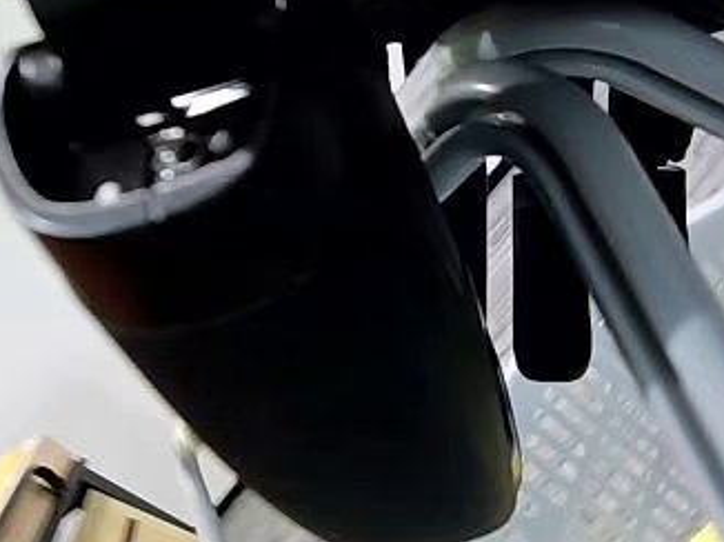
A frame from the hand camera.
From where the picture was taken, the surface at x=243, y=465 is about 7.1 centimeters away.
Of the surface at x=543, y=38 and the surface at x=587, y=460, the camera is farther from the surface at x=587, y=460.
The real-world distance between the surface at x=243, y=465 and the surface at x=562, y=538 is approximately 32.8 centimeters.
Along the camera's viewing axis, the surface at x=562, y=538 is 35.0 centimeters out.
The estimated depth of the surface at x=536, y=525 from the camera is 35.1 centimeters.
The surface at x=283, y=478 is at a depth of 7.3 centimeters.
